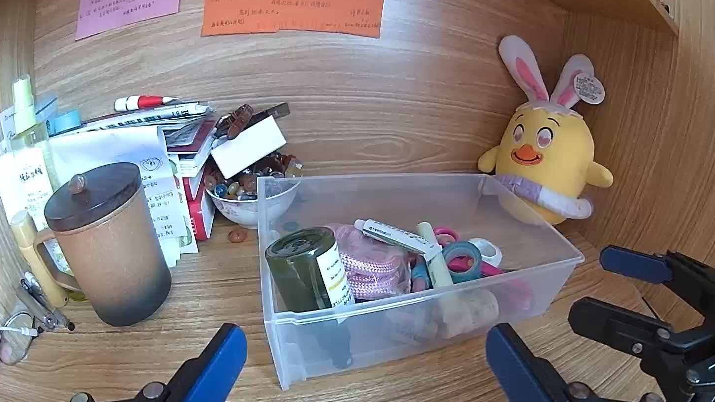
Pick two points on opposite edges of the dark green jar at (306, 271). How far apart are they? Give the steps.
Real size ~ 3.8 cm
Edges: (274, 282), (341, 261)
Apparent size = sqrt((341 - 274)**2 + (282 - 261)**2) = 70 px
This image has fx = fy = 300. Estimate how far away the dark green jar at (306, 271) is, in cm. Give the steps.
Depth = focal length * real size / apparent size = 300 * 3.8 / 70 = 16.3 cm
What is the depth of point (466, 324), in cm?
21.0
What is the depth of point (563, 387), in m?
0.065
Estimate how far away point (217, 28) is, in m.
0.242
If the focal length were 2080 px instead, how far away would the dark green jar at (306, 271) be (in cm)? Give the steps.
Depth = focal length * real size / apparent size = 2080 * 3.8 / 70 = 112.9 cm
